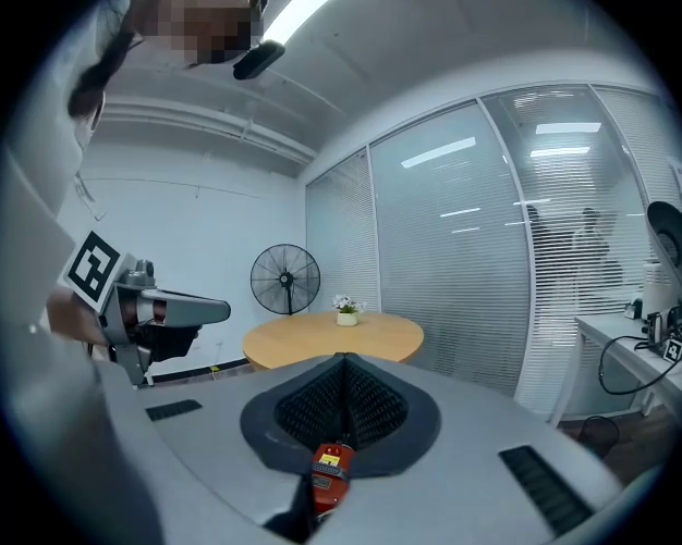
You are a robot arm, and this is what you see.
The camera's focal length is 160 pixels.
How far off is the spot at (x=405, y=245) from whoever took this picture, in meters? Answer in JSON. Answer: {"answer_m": 1.21}
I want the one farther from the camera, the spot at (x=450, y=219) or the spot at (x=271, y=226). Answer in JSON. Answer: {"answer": "spot at (x=271, y=226)"}
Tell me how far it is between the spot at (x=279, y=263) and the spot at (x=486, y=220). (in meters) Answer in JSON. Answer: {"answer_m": 1.89}
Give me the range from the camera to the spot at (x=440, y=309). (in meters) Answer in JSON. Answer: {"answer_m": 1.03}
